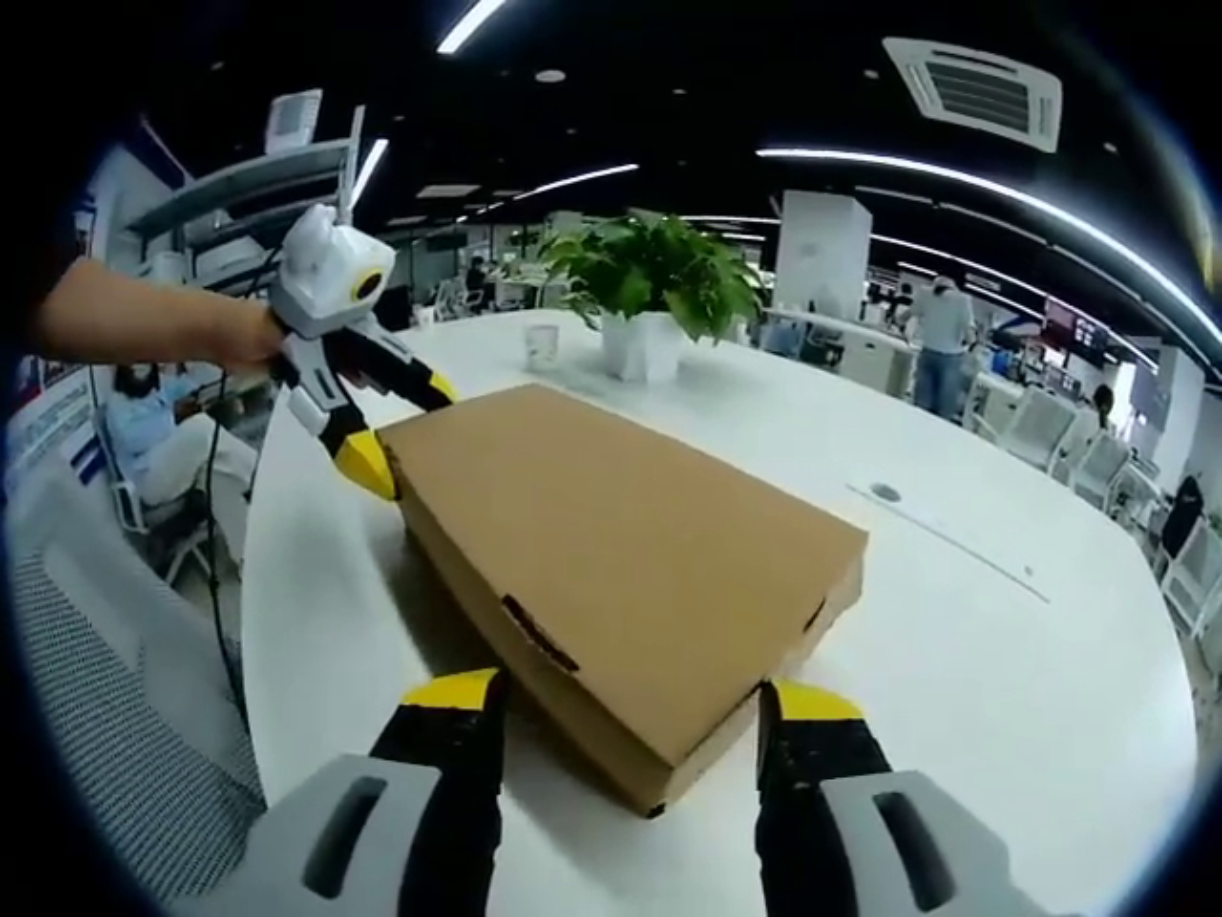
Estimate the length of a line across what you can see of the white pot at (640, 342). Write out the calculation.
Physical size: about 14.2 cm
Opposite edges: (604, 352), (684, 345)
Apparent size = sqrt((684 - 604)^2 + (352 - 345)^2) = 80 px
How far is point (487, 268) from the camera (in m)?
5.274
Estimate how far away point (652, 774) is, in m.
0.100
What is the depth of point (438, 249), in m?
5.181
